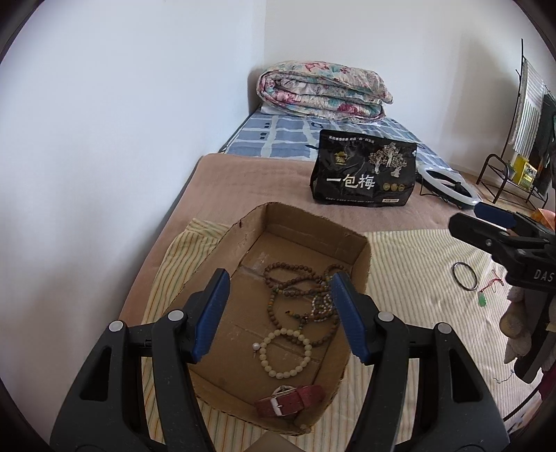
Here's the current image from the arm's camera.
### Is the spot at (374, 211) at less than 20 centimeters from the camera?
no

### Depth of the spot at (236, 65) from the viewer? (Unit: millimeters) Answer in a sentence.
The z-distance from the camera to the spot at (236, 65) is 685 millimeters.

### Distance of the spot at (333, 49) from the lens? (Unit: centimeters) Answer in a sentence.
Seen from the camera, the spot at (333, 49) lies at a depth of 112.5 centimeters.

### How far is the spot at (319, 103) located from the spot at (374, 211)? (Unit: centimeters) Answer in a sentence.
The real-world distance between the spot at (319, 103) and the spot at (374, 211) is approximately 81.5 centimeters.

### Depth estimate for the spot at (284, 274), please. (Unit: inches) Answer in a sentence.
The distance between the lens and the spot at (284, 274) is 11.4 inches.

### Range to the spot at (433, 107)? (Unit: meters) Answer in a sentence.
Seen from the camera, the spot at (433, 107) lies at a depth of 1.264 meters.

